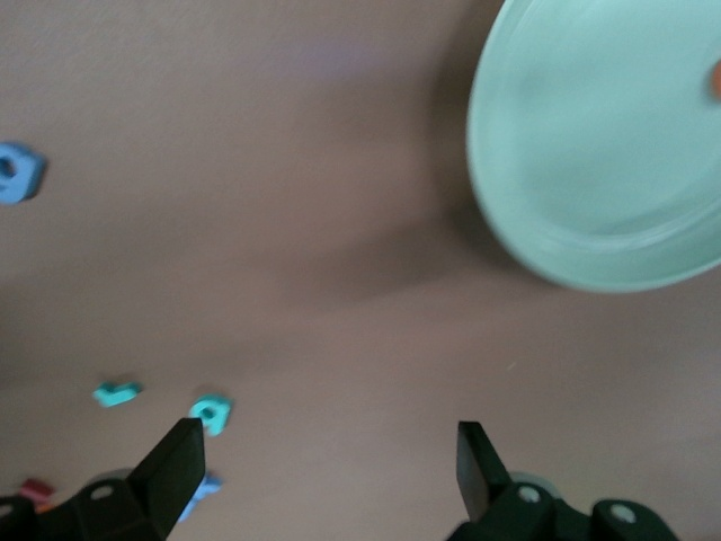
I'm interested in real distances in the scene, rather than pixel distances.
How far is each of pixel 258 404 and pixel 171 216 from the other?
14.9cm

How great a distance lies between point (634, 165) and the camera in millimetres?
240

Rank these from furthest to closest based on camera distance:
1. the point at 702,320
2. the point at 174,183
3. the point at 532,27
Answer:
the point at 702,320 > the point at 174,183 > the point at 532,27

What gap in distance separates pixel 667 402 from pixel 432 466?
189 millimetres

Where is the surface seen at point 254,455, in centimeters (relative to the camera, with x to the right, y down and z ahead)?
(-8.7, 14.6, 34.5)

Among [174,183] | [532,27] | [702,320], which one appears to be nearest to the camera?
[532,27]

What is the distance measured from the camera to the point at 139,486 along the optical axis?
0.11 meters

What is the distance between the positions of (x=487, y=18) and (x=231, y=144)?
143 mm

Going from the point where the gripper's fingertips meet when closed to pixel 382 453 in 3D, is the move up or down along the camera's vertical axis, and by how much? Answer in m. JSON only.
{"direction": "down", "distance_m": 0.086}

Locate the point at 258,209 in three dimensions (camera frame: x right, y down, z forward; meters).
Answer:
(-0.060, -0.036, 0.250)

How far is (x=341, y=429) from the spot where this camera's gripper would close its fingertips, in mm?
182

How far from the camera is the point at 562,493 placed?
14.99 inches

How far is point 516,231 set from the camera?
0.24 m

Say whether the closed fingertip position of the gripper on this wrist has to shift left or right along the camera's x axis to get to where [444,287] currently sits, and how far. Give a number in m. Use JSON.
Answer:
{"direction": "right", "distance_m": 0.062}

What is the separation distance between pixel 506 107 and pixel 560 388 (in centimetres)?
21.1

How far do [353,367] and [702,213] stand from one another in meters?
0.23

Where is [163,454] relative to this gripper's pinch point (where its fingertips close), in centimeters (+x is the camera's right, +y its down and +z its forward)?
(-4.6, -0.8, -4.1)

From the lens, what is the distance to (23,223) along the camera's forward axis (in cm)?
25.0

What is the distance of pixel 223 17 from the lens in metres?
0.21

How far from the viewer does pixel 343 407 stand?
32.4cm

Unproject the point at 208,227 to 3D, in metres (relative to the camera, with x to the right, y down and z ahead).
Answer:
(-0.090, -0.026, 0.255)

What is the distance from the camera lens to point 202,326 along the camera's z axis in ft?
0.94

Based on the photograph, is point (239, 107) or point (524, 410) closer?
point (239, 107)

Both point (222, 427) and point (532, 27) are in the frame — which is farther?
point (222, 427)

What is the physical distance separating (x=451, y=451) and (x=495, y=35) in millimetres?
296

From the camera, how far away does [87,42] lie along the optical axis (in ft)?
0.69

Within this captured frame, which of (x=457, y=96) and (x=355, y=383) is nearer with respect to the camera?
(x=457, y=96)
